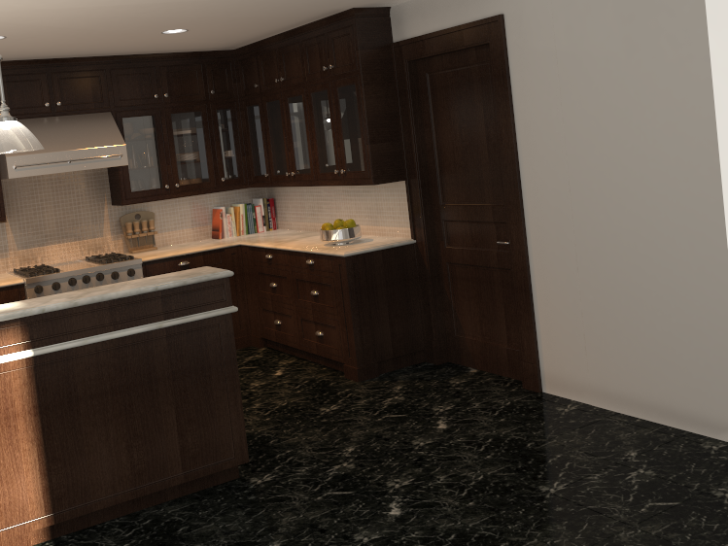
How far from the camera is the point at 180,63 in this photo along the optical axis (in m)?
7.23

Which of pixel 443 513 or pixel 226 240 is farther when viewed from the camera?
pixel 226 240

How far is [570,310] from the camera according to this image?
5142 mm

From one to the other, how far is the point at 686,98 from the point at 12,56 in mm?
4777

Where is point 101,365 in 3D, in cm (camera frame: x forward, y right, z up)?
(406, -124, -44)

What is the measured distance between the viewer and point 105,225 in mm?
7298

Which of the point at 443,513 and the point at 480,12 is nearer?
the point at 443,513

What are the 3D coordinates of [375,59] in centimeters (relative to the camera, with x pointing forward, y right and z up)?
(598, 9, 151)

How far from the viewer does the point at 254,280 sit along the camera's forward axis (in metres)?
7.26

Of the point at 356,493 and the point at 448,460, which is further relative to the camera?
the point at 448,460

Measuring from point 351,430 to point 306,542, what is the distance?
135 cm

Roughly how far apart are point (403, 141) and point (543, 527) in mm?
3149

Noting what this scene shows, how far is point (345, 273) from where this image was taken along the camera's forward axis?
5.98m

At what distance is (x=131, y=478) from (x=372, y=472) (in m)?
1.19

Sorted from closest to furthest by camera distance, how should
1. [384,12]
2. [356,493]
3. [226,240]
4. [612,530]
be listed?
[612,530], [356,493], [384,12], [226,240]

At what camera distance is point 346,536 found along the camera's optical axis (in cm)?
382

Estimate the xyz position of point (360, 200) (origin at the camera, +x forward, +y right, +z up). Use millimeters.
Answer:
(6788, -31, 575)

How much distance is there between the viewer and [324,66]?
20.6ft

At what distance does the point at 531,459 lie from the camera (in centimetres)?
446

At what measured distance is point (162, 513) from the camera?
13.9 ft

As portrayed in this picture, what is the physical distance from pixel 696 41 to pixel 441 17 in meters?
1.92

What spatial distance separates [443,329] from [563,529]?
2.69m

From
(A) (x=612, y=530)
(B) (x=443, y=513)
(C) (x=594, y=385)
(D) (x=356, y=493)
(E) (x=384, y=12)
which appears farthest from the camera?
(E) (x=384, y=12)
